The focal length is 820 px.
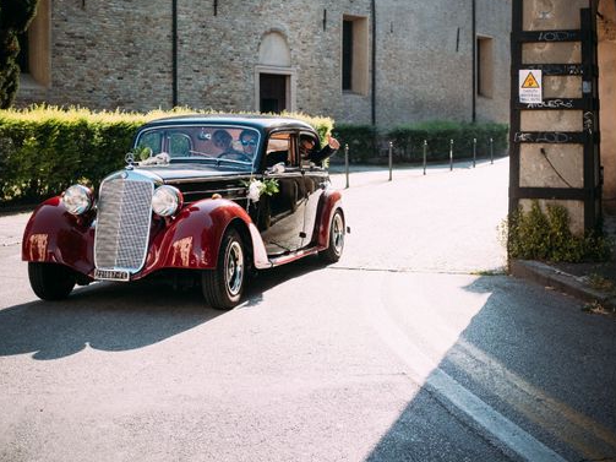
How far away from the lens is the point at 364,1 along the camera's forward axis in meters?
31.3

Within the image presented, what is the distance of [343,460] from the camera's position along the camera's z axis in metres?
3.70

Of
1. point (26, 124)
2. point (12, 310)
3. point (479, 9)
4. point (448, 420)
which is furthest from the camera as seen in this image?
point (479, 9)

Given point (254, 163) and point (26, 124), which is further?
point (26, 124)

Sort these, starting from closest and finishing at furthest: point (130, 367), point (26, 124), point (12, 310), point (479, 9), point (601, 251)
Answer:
1. point (130, 367)
2. point (12, 310)
3. point (601, 251)
4. point (26, 124)
5. point (479, 9)

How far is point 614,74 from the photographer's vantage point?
14631 millimetres

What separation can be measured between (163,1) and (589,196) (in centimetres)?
1760

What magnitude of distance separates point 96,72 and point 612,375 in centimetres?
1929

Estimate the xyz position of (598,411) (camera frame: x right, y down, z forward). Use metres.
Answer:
(1.52, 0.94, 4.34)

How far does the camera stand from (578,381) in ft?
15.9

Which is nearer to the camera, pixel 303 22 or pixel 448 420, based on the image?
pixel 448 420

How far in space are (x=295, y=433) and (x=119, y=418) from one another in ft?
3.06

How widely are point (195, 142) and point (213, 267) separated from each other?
184cm

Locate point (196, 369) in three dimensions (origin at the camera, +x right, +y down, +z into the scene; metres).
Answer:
(-0.69, 0.86, 5.14)

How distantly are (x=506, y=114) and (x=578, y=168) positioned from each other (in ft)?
107

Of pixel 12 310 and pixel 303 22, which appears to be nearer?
pixel 12 310

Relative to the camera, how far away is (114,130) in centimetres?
1601

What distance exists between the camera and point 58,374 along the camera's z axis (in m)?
5.02

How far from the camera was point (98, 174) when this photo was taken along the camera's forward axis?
51.2ft

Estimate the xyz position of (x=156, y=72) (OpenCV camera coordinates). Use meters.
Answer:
(-4.36, -4.53, 23.50)

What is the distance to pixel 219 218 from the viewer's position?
6806mm

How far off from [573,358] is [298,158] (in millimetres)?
4227

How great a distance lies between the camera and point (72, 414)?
431cm
